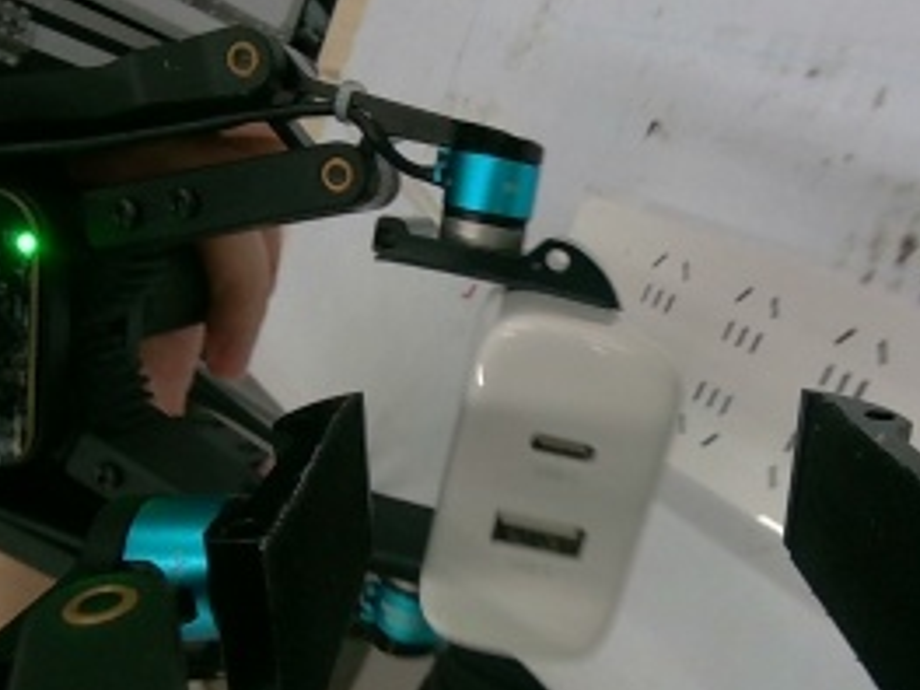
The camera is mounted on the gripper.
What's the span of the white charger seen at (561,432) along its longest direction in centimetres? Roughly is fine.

About 6 cm

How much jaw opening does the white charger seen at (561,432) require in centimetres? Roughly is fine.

About 3 cm

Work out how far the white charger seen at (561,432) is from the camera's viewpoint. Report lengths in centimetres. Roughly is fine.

About 13 cm

